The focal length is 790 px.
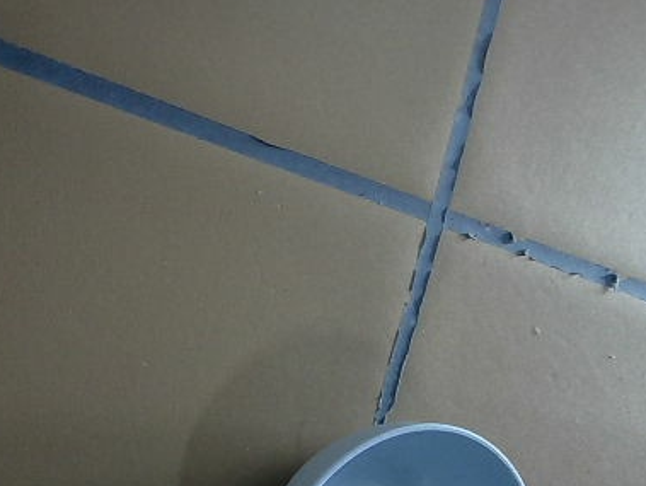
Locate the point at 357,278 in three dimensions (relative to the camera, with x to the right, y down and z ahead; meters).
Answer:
(0.016, 0.017, 0.380)

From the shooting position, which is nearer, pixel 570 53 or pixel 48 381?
pixel 48 381

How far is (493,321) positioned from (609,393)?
0.095m

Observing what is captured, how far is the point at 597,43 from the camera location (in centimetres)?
43.8

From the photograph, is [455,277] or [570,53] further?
[570,53]

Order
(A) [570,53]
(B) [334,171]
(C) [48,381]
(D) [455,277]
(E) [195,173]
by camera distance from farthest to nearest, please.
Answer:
1. (A) [570,53]
2. (D) [455,277]
3. (B) [334,171]
4. (E) [195,173]
5. (C) [48,381]

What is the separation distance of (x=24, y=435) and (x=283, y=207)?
145mm

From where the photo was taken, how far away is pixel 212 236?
0.348m

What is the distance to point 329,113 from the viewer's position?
370 millimetres

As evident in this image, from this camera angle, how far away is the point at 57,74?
12.52 inches

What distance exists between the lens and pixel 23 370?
31.6cm

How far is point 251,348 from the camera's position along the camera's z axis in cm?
35.7

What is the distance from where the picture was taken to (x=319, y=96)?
368 mm

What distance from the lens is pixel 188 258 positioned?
1.127 ft

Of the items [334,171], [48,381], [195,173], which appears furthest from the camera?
[334,171]

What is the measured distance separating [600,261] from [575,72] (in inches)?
4.17

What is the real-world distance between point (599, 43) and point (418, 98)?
122mm

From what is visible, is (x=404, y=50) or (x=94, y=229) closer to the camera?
(x=94, y=229)

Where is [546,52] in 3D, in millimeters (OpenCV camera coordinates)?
(119, -102, 423)

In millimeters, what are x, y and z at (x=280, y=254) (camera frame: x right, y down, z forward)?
(-19, 5, 362)

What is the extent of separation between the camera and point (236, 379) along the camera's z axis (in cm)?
35.5

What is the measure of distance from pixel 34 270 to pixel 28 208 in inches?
0.96

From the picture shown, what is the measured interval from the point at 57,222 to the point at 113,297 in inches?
1.50
